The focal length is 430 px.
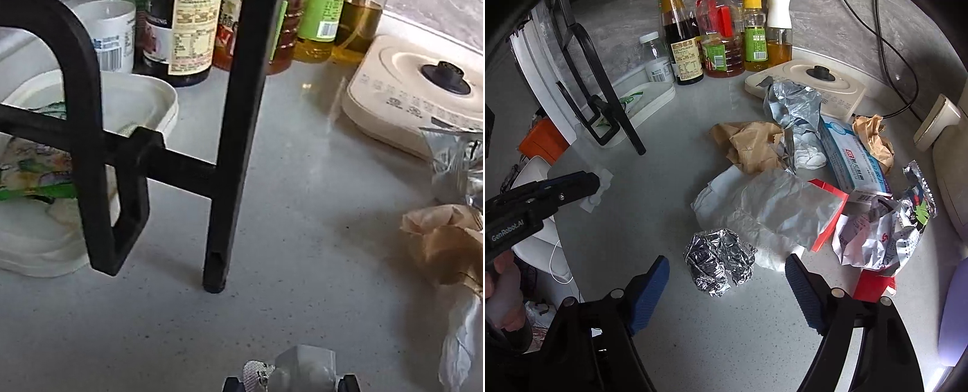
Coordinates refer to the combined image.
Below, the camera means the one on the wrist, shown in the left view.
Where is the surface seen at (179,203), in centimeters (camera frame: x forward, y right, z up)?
(25.2, -3.6, -0.4)

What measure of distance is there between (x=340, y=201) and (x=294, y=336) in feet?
0.351

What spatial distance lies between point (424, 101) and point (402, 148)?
60mm

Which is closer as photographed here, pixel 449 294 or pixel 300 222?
pixel 449 294

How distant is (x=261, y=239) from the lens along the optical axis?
0.785ft

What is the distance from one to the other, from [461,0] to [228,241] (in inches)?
17.20

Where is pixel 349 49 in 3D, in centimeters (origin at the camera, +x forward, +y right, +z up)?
(43.9, 11.2, 16.4)

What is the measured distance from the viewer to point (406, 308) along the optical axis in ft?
0.710

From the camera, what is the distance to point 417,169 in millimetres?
315

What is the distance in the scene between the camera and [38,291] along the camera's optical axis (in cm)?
19.6

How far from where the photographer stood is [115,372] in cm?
17.1

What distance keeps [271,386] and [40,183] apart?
0.539ft

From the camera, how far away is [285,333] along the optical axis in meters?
0.196

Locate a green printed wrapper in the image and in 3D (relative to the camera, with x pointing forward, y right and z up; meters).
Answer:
[33,172], at (0.217, -0.115, 0.018)

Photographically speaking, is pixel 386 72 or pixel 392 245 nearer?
pixel 392 245

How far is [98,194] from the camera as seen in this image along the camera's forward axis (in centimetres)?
13.7

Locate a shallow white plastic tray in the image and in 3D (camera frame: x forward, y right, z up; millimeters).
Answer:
(12, 241), at (193, -116, -17)

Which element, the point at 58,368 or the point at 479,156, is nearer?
the point at 58,368

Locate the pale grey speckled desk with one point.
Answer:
(12, 379)

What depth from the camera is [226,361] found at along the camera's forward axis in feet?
0.597
